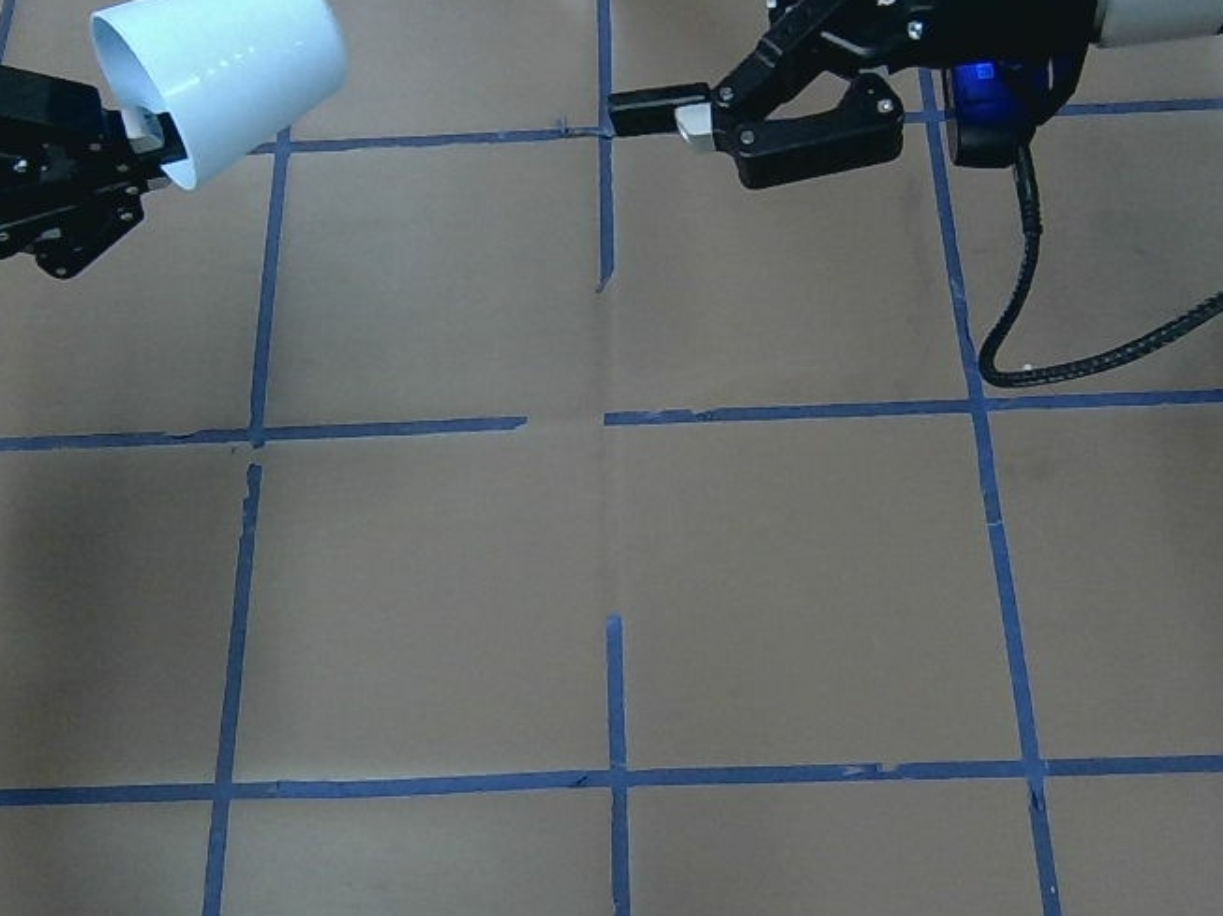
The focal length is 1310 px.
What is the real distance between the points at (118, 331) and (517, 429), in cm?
30.0
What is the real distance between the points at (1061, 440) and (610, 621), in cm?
32.2
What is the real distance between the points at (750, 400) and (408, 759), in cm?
32.4
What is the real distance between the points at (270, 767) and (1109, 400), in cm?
59.1
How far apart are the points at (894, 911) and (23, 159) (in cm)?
59.8
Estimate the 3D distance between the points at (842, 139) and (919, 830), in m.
0.467
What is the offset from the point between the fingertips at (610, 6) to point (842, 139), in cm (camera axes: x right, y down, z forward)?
8.0, 6.0, -4.1
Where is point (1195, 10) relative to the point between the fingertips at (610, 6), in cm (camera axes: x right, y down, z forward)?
19.7, 2.0, -5.5
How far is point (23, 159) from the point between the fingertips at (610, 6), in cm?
24.7
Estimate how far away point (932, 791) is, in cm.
77.0
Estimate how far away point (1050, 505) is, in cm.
84.0
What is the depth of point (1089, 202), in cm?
93.6
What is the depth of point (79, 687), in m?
0.828
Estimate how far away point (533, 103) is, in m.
0.992
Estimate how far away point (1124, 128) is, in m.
0.952
